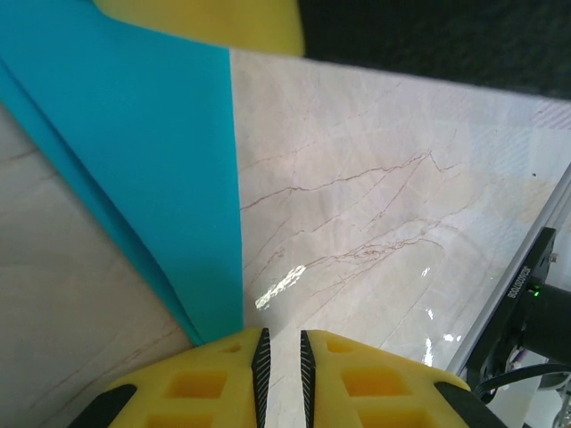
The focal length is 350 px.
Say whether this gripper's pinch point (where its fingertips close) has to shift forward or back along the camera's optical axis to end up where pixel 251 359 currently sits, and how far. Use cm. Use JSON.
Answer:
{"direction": "back", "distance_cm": 2.1}

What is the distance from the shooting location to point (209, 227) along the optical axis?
74mm

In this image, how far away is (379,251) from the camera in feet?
0.42

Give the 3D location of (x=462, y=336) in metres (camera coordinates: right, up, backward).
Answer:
(0.126, -0.084, -0.239)

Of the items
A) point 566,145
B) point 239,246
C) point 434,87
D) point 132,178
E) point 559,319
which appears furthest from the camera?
point 566,145

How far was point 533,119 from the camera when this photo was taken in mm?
236

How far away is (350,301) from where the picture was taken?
0.12 meters

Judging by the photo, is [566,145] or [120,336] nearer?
[120,336]

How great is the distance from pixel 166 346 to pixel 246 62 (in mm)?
62

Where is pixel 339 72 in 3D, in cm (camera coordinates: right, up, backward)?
(1.6, 3.8, -9.2)

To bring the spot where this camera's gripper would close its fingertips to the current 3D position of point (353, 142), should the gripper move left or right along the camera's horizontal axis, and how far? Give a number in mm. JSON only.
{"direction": "right", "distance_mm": 21}

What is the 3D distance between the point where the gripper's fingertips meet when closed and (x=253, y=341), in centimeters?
1.6

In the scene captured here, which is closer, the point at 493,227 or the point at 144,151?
the point at 144,151

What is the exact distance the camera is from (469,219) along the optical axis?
19.2 cm

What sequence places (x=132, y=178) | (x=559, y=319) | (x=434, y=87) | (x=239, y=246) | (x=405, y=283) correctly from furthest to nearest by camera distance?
(x=559, y=319) > (x=405, y=283) > (x=434, y=87) > (x=239, y=246) > (x=132, y=178)

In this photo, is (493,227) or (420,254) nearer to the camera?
(420,254)

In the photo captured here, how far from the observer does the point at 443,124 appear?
14.2cm

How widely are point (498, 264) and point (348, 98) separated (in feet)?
0.75

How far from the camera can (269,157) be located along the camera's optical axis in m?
0.08

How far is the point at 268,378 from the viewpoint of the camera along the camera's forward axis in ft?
0.32

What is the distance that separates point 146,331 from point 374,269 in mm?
86

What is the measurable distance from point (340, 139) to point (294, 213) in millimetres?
25

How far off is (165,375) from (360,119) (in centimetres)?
8.3

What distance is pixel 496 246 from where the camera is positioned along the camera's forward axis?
0.24 meters

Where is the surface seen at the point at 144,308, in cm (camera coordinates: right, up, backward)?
(-2.7, -1.8, -6.9)

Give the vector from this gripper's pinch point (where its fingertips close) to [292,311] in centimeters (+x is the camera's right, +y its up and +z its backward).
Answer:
(0.3, 0.7, -0.9)

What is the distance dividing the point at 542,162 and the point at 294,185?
290mm
